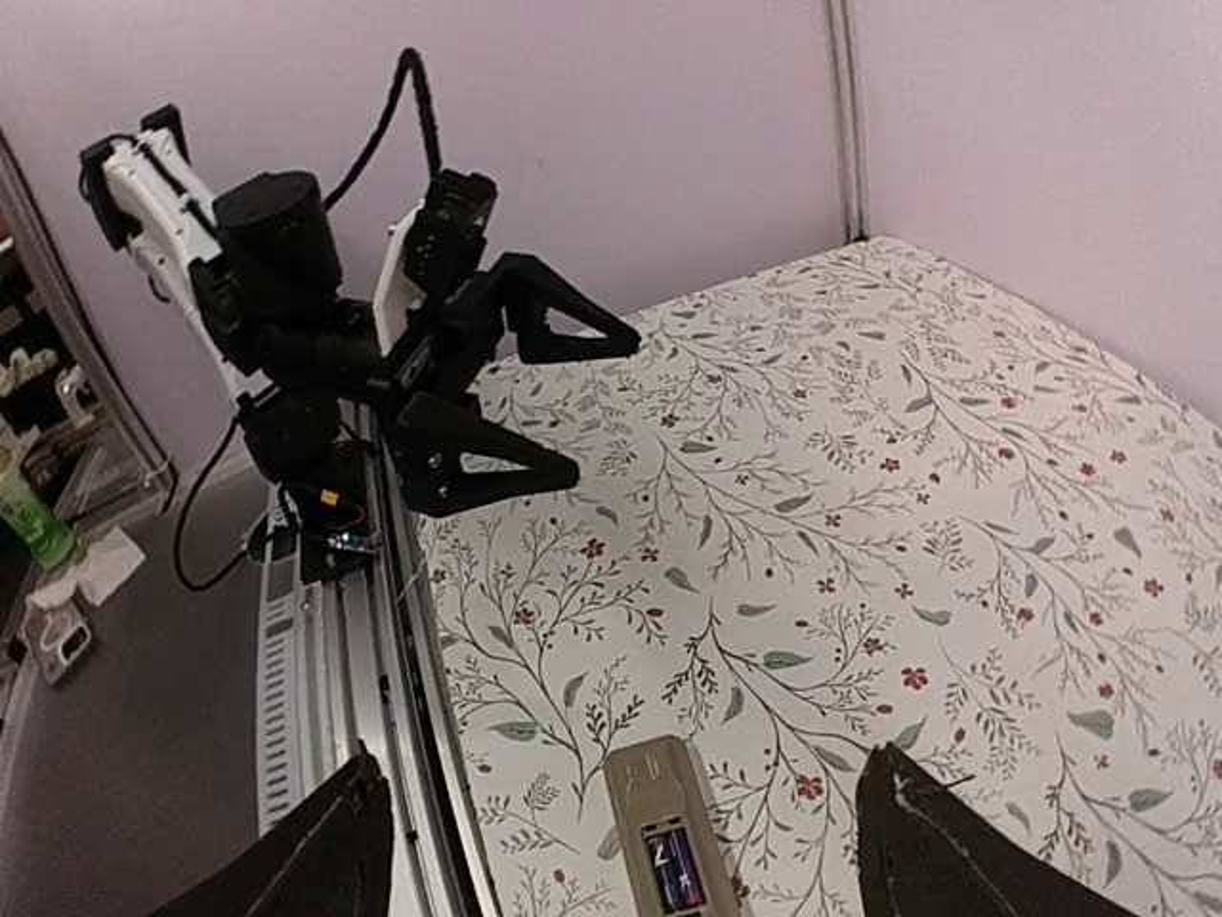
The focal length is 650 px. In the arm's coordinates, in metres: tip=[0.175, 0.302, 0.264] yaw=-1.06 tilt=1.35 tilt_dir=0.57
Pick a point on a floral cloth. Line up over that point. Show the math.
Floral cloth: at (875, 511)
Where the gripper would land: below the image
Offset right in the image ≈ 0.137 m
Offset up in the image ≈ 0.298 m
Image right, in the arm's axes = (cos(yaw), sin(yaw)) = (cos(-1.06), sin(-1.06)) = (0.489, -0.872)
Image up, in the arm's axes = (-sin(yaw), cos(yaw)) = (0.872, 0.489)
Move = offset right × image right + offset up × image up = 0.137 × (0.489, -0.872) + 0.298 × (0.872, 0.489) = (0.327, 0.026) m
Goal = tip + move = (0.175, 0.302) + (0.327, 0.026) = (0.502, 0.328) m
Distance to move = √(0.327² + 0.026²) = 0.328 m
Lined up before moving (within 0.02 m)? 0.328 ≥ 0.02, so no
